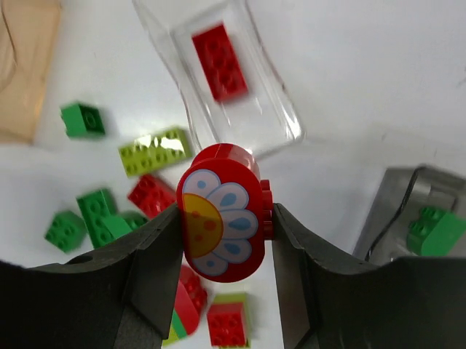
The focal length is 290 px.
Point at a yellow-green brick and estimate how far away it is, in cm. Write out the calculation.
Location: (151, 153)
Endpoints: (122, 162), (187, 140)
Apparent size = √((187 - 122)² + (162 - 140)²) = 69 px
Physical size ≈ 6.7 cm
Distance from the camera = focal length × physical size / apparent size = 290 × 6.7 / 69 = 28.2 cm
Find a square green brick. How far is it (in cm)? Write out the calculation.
Location: (81, 119)
Endpoints: (77, 103), (87, 137)
Apparent size = √((87 - 77)² + (137 - 103)²) = 35 px
Physical size ≈ 3.3 cm
Distance from the camera = focal length × physical size / apparent size = 290 × 3.3 / 35 = 27.3 cm
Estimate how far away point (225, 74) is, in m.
0.253
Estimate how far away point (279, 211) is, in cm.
12.8
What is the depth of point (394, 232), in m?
0.261
